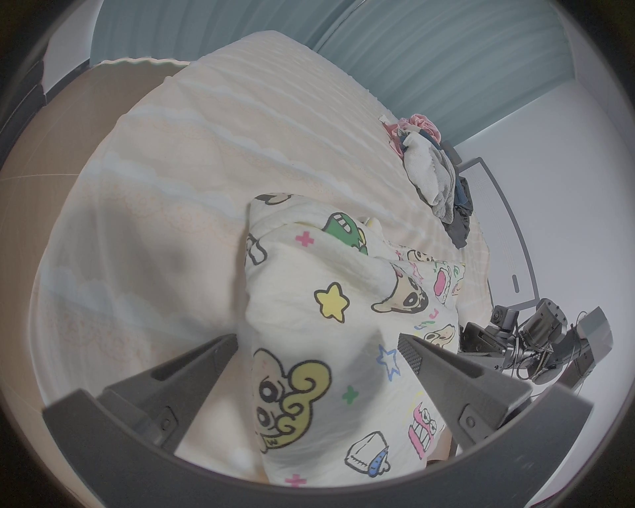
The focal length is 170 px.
pixel [304, 219] observed depth - 9.0 centimeters
camera-to-pixel [380, 213] distance - 22.0 centimeters
pixel [191, 210] range from camera - 8.8 centimeters
distance pixel [191, 210] to pixel [160, 293] - 5.1 centimeters
pixel [206, 313] distance to camera - 7.6 centimeters
depth order pixel [160, 293] vs pixel [402, 178] - farther - Pixel [402, 178]
